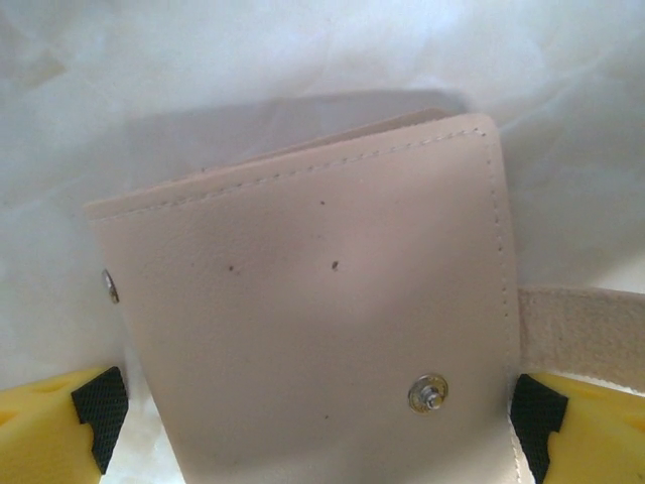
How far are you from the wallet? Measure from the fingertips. roughly 0.034m
